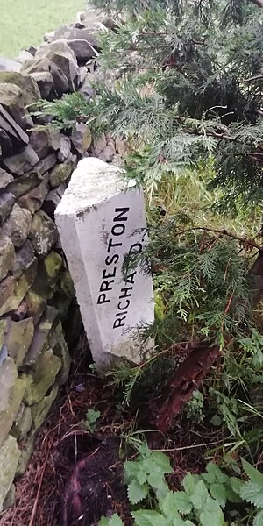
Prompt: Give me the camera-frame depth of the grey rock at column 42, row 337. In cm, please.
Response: It's 237.0 cm away.

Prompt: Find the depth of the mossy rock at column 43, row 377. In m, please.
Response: The depth is 2.393 m.

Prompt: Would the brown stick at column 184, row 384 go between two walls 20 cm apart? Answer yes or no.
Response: Yes

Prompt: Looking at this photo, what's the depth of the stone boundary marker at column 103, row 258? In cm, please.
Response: Roughly 228.5 cm from the viewpoint.

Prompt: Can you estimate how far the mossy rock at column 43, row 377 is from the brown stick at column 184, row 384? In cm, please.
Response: That's roughly 48.1 cm.

